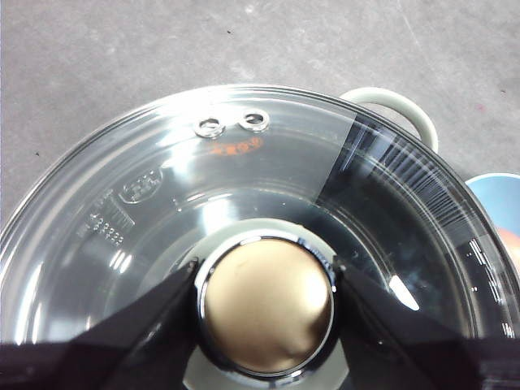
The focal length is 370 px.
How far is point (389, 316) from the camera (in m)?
0.089
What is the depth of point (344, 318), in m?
0.116
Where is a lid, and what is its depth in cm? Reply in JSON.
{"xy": [205, 160], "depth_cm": 20.6}
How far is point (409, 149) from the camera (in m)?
0.200
